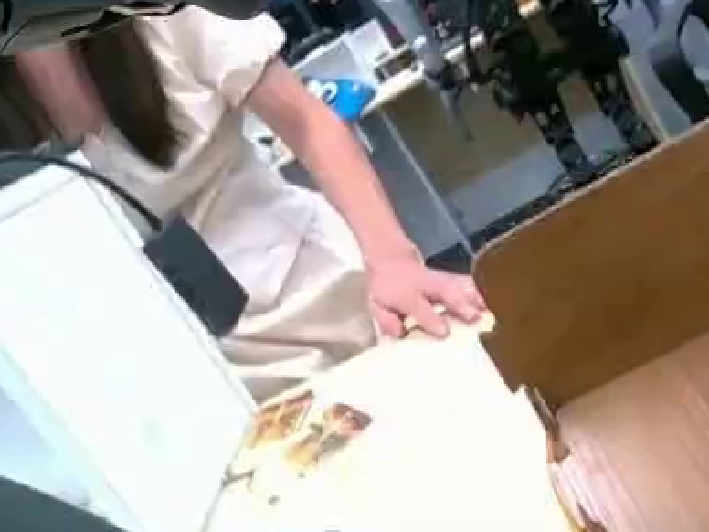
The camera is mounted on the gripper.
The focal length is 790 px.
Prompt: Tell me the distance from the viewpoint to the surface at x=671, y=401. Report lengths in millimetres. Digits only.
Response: 248

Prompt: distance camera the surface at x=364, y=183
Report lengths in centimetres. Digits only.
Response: 72.3

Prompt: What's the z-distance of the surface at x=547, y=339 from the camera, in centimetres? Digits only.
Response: 25.9

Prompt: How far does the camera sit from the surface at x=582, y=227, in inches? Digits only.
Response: 9.7

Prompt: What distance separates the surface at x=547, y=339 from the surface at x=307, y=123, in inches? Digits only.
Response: 21.5

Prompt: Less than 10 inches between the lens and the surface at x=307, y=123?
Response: no

